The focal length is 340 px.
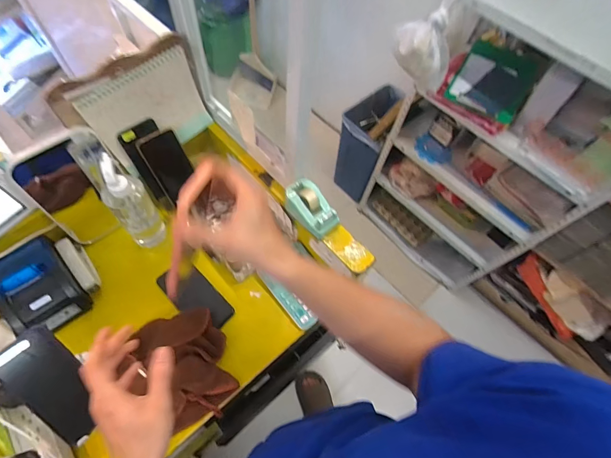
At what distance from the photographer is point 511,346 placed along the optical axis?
5.096ft

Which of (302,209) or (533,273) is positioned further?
(533,273)

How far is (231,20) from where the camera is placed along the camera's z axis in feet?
5.719

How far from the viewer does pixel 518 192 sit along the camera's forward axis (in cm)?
108.4

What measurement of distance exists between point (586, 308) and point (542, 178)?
592mm

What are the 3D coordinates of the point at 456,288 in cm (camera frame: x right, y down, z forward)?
(69.0, 27.5, 161.5)

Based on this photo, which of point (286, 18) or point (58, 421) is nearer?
point (58, 421)

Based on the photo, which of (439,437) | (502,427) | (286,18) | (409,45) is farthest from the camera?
(286,18)

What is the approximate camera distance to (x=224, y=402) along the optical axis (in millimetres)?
558

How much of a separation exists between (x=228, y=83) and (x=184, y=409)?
183.3cm

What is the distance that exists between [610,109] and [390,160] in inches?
25.89

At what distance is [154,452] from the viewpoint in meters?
0.344

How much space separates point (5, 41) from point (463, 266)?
2.043 metres

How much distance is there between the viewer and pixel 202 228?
1.185 ft

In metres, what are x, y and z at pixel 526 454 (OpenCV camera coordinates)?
(0.119, 0.122, 0.192)

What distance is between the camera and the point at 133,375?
1.424 feet

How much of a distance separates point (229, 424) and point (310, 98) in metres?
1.593

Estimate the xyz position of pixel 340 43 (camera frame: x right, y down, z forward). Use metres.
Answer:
(0.146, -0.806, 1.501)

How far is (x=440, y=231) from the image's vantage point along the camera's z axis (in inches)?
57.54

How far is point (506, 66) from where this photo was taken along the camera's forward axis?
3.167 ft

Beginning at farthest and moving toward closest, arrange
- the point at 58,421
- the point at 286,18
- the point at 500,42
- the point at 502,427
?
the point at 286,18 > the point at 500,42 > the point at 58,421 > the point at 502,427

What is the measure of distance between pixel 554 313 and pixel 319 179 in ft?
4.229

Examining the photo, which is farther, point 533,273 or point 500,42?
point 533,273
